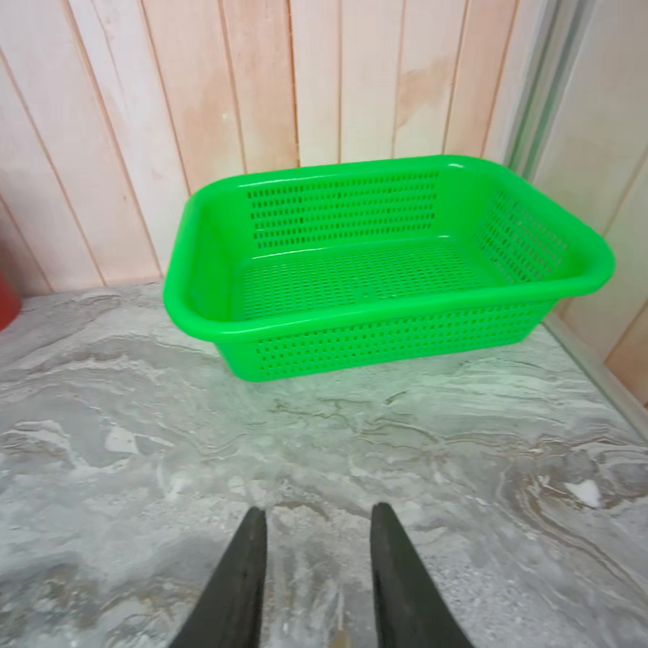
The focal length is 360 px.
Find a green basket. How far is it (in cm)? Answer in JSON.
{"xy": [338, 266], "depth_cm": 46.0}
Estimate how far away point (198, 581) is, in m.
0.230
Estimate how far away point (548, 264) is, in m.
0.351
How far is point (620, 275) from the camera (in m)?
0.375
